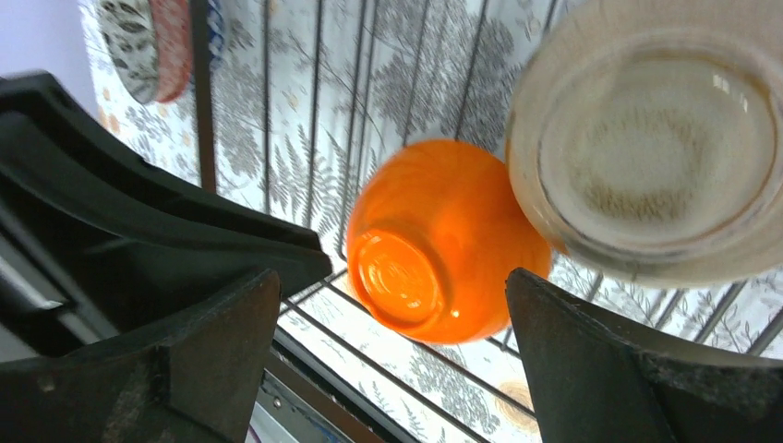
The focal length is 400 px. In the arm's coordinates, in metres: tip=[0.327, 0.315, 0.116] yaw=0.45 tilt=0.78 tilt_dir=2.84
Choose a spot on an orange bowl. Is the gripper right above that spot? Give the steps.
Orange bowl: at (441, 233)
Where the gripper would land: (434, 247)
Offset right in the picture ≈ 0.000 m
Offset up in the picture ≈ 0.005 m
Picture right, in the arm's axes = (cos(yaw), sin(yaw)) = (cos(0.45), sin(0.45)) = (0.900, 0.435)
Picture up, in the arm's axes = (-sin(yaw), cos(yaw)) = (-0.435, 0.900)
Move = offset right * picture right + offset up * picture up = 0.000 * (0.900, 0.435) + 0.005 * (-0.435, 0.900) = (-0.002, 0.005) m
Target = tip + move = (0.327, 0.315) + (-0.002, 0.005) = (0.325, 0.320) m
Distance to move = sqrt((-0.002)^2 + 0.005^2) = 0.005 m
Lined up (within 0.02 m)? 0.005 < 0.02, so yes
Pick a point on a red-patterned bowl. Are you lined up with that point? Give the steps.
Red-patterned bowl: at (180, 53)
Where the gripper would land: (434, 247)
Offset right in the picture ≈ -0.210 m
Offset up in the picture ≈ 0.083 m
Picture right, in the arm's axes = (cos(yaw), sin(yaw)) = (cos(0.45), sin(0.45)) = (0.900, 0.435)
Picture up, in the arm's axes = (-sin(yaw), cos(yaw)) = (-0.435, 0.900)
Move = offset right * picture right + offset up * picture up = -0.210 * (0.900, 0.435) + 0.083 * (-0.435, 0.900) = (-0.225, -0.017) m
Target = tip + move = (0.327, 0.315) + (-0.225, -0.017) = (0.102, 0.298) m
Distance to move = sqrt((-0.225)^2 + (-0.017)^2) = 0.226 m
Lined up (within 0.02 m)? 0.226 >= 0.02, so no
